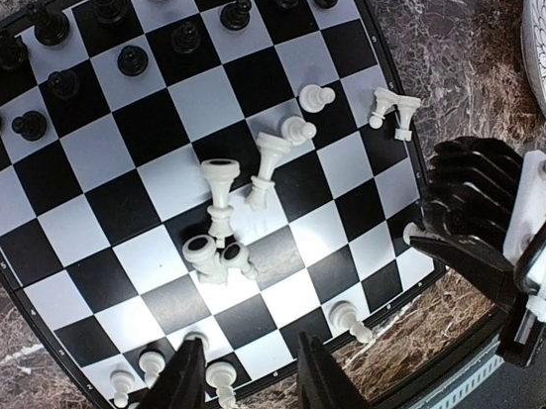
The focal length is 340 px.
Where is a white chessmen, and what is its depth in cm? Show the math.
Position in the image: (273, 147)
Edge pixels: (252, 208), (276, 137)
Apparent span = √((276 − 252)² + (208 − 137)²) = 75 px
Real span ≈ 3.9 cm
Distance from the camera = focal length × real span / apparent span = 340 × 3.9 / 75 = 17.7 cm
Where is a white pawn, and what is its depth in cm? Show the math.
Position in the image: (314, 96)
Edge pixels: (317, 85), (317, 112)
Apparent span = 112 − 85 = 27 px
Real span ≈ 1.5 cm
Distance from the camera = focal length × real span / apparent span = 340 × 1.5 / 27 = 18.9 cm
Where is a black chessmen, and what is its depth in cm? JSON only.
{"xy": [50, 23], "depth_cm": 13.5}
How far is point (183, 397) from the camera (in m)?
0.067
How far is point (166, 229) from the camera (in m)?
0.178
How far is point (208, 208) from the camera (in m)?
0.173
